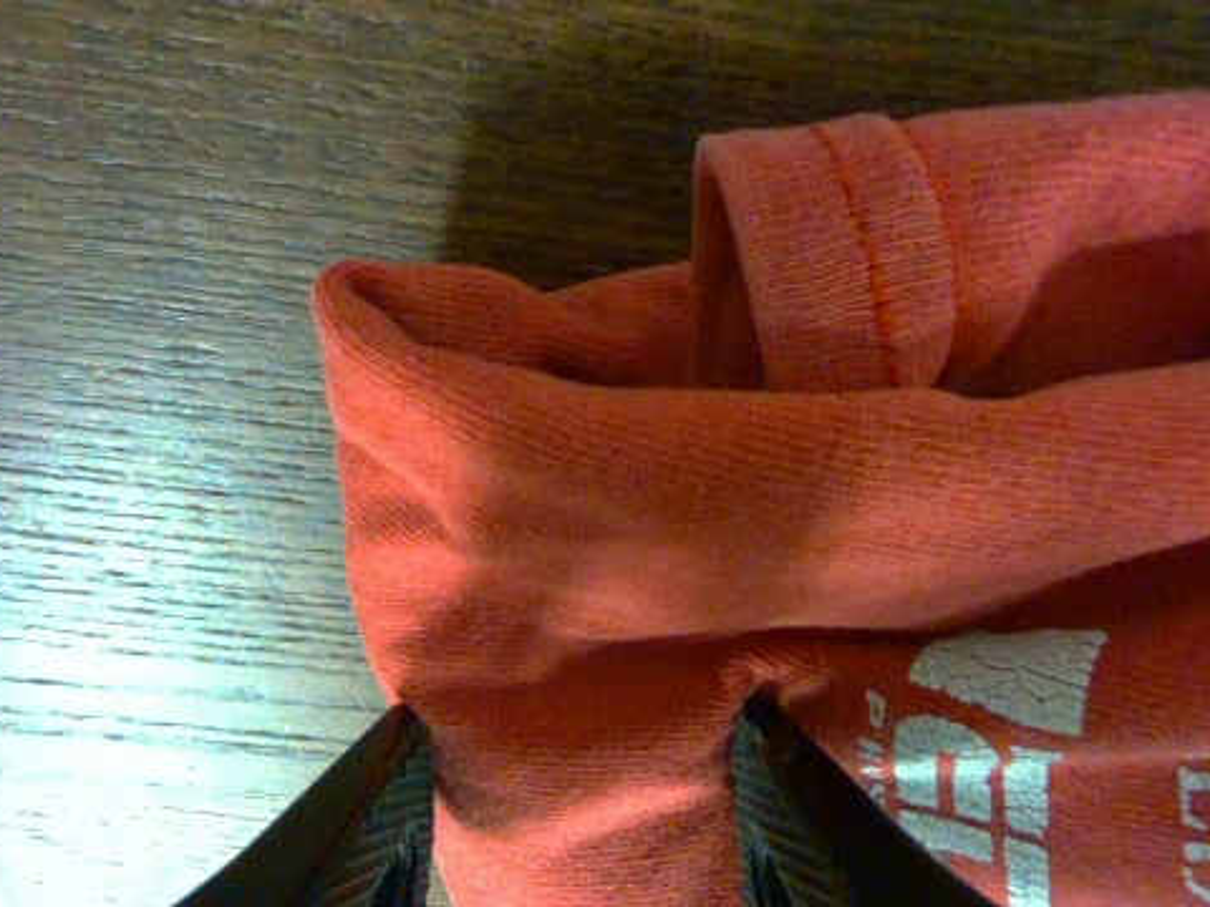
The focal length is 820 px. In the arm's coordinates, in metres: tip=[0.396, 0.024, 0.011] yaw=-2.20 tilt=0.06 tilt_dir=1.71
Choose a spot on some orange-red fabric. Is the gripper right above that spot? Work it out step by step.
Orange-red fabric: at (921, 467)
Where the gripper would land: (582, 744)
Error right in the picture ≈ 0.029 m
Error up in the picture ≈ 0.041 m
Picture right, in the arm's axes = (cos(yaw), sin(yaw)) = (cos(-2.20), sin(-2.20)) = (-0.589, -0.808)
Picture up, in the arm's axes = (-sin(yaw), cos(yaw)) = (0.808, -0.589)
Move = error right × picture right + error up × picture up = 0.029 × (-0.589, -0.808) + 0.041 × (0.808, -0.589) = (0.016, -0.048) m
New position = tip + move = (0.396, 0.024) + (0.016, -0.048) = (0.412, -0.024) m
Length of the move = √(0.016² + (-0.048)²) = 0.051 m
Lined up (within 0.02 m)? 0.051 ≥ 0.02, so no
